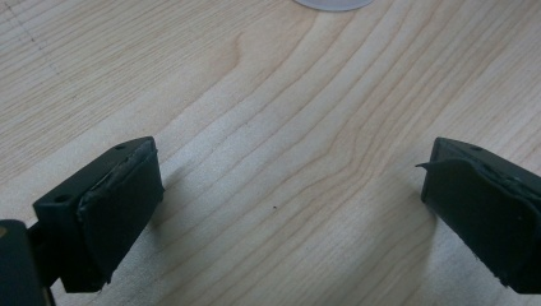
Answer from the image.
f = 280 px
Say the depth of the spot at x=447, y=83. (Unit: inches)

4.5 in.

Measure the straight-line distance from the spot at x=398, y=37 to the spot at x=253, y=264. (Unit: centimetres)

11.4 cm.

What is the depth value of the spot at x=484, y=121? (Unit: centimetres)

10.8 cm.

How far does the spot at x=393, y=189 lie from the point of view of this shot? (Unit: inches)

3.8 in.

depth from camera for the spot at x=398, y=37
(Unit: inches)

4.9 in.

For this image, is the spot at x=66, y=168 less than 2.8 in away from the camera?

No.

